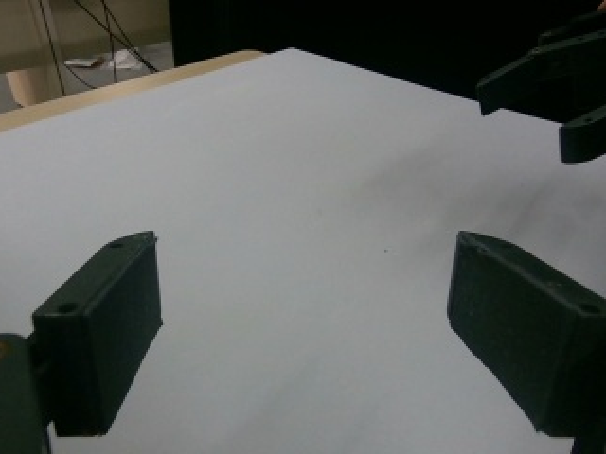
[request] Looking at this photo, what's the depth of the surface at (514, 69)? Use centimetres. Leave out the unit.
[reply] 27.5
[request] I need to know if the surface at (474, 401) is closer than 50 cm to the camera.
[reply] Yes.
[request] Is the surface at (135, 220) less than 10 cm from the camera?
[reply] No.
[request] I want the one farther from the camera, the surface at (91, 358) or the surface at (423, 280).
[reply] surface at (423, 280)
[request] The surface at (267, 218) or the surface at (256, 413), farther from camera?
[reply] surface at (267, 218)
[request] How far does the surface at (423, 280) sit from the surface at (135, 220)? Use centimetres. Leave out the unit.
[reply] 21.0
